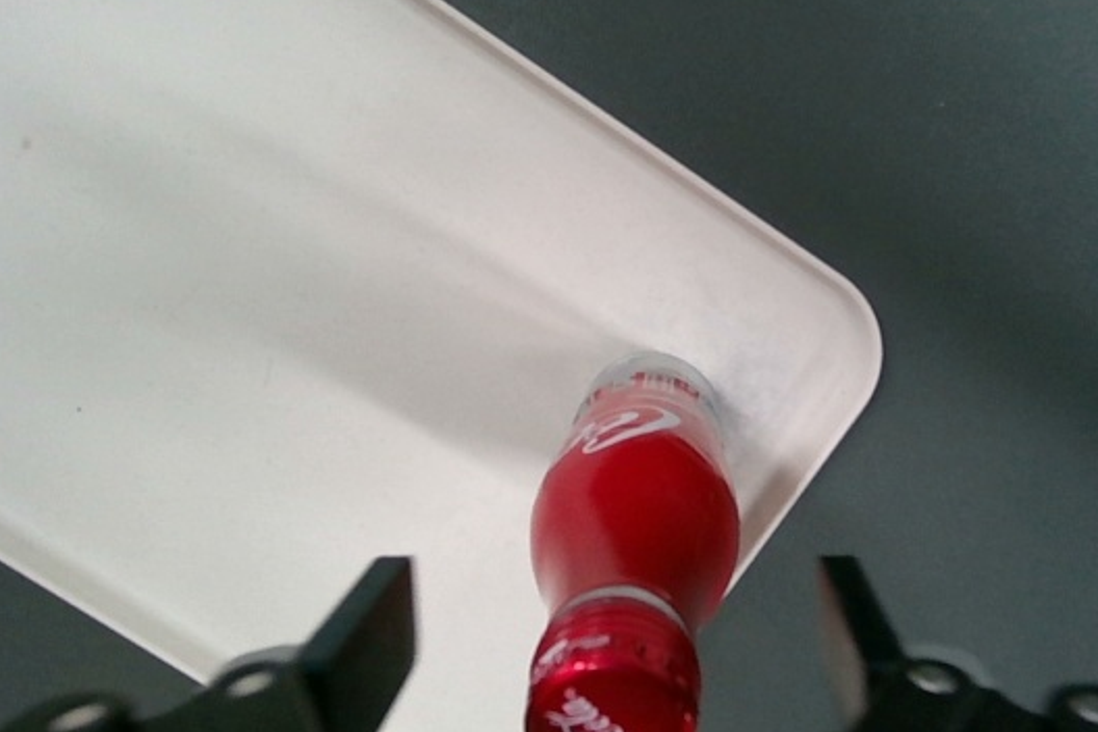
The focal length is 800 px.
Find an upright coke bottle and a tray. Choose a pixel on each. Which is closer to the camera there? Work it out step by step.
Upright coke bottle: at (631, 525), depth ≈ 16.6 cm
Tray: at (296, 329), depth ≈ 29.9 cm
Depths: 16.6 < 29.9
Answer: upright coke bottle
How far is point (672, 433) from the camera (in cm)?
20.0
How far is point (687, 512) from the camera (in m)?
0.174
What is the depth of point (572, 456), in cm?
19.6
